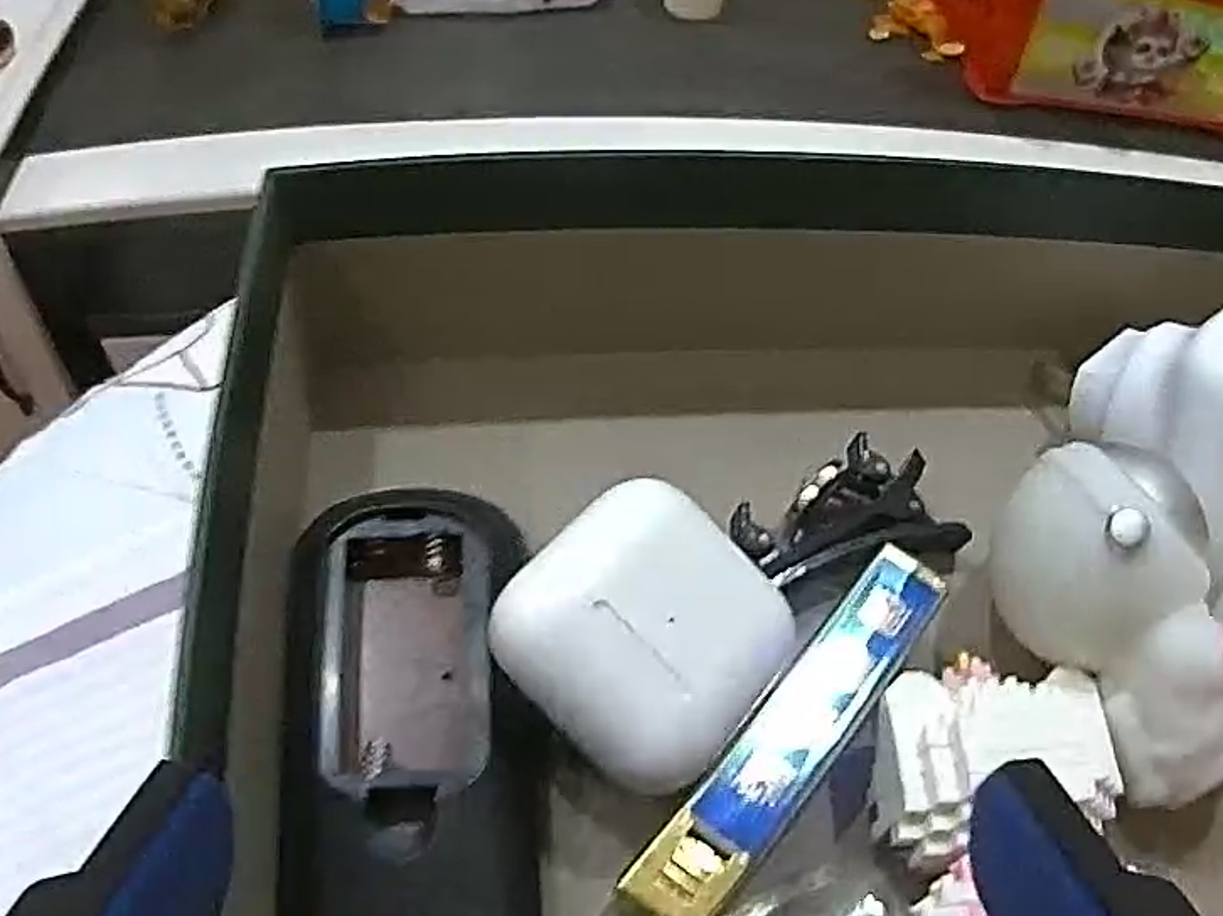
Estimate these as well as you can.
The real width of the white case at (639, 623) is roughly 4.1 centimeters.
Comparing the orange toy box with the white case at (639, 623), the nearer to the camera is the white case.
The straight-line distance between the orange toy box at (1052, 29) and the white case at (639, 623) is 83.9 centimeters.
